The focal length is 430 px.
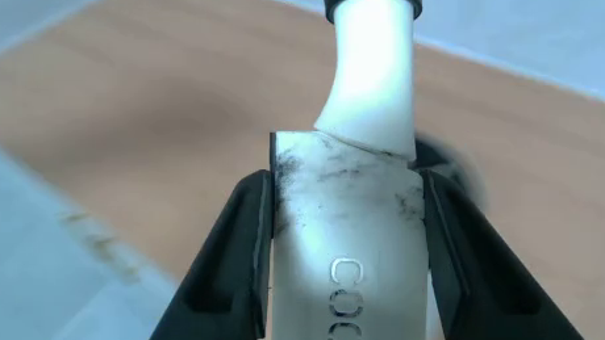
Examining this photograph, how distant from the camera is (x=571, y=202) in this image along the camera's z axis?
544mm

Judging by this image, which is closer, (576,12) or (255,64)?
(576,12)

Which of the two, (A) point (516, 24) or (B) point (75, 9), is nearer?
(A) point (516, 24)

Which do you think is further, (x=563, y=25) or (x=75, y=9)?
(x=75, y=9)

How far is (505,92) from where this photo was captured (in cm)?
70.5

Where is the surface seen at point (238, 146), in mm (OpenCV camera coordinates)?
(-101, -37, 690)

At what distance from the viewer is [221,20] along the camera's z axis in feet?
3.09

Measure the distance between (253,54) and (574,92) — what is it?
56.8cm

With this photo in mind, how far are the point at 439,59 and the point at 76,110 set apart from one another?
0.67 metres

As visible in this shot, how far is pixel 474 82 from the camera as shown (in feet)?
2.35

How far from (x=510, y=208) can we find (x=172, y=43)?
72.5 cm

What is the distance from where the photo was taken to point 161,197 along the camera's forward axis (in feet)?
2.08

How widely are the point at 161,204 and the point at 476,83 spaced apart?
1.768 ft

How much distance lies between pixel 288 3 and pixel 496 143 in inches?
21.02

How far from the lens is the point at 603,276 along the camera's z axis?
18.55 inches

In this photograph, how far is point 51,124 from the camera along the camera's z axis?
79.5 centimetres

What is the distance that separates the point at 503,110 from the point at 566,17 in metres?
0.15

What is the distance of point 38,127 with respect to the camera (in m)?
0.79

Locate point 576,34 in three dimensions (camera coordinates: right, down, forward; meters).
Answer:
(0.390, -0.192, 0.604)

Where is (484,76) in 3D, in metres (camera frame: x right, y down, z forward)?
(0.310, -0.158, 0.728)

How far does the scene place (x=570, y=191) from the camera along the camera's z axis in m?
0.56
